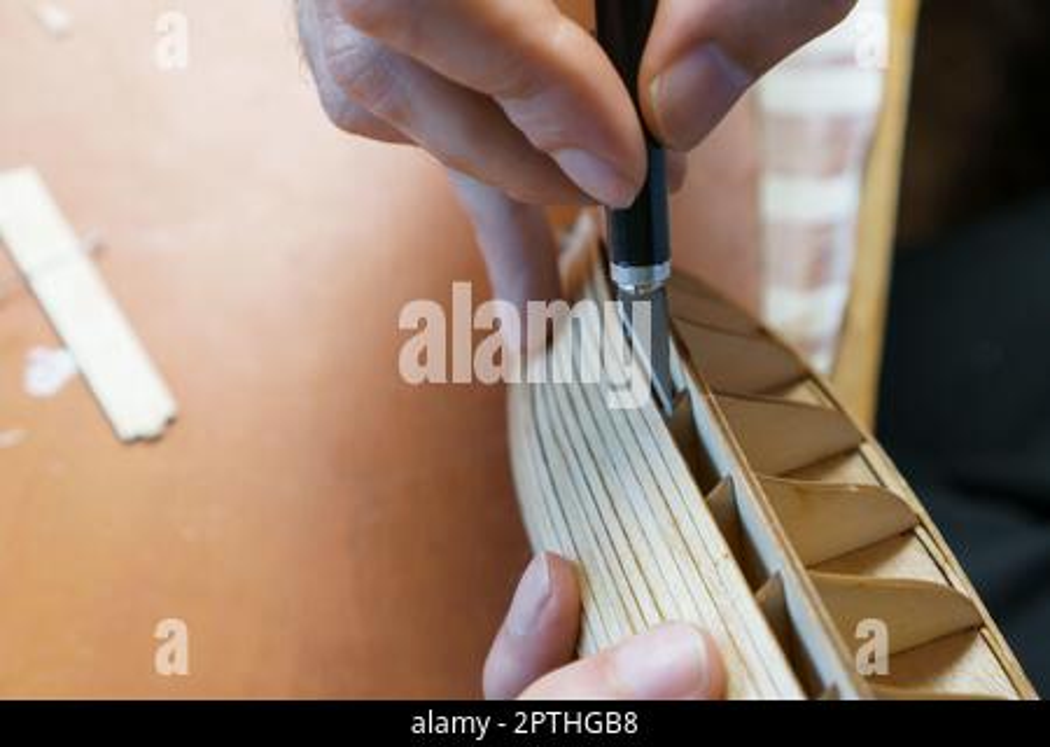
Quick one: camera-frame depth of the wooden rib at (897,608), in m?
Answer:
0.299 m
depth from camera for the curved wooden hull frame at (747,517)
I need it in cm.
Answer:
29.9 cm
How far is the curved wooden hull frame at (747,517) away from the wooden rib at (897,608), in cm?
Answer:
3.0 cm
